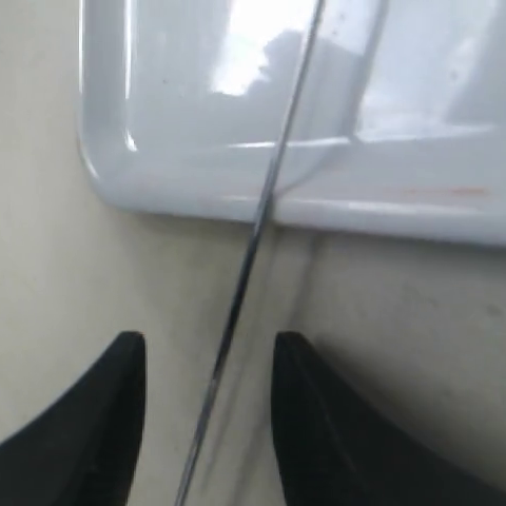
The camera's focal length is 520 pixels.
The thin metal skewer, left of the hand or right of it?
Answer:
Right, no doubt.
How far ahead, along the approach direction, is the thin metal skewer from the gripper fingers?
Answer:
0.018 m or so.
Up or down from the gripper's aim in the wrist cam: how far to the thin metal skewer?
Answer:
0.033 m up in the wrist view.
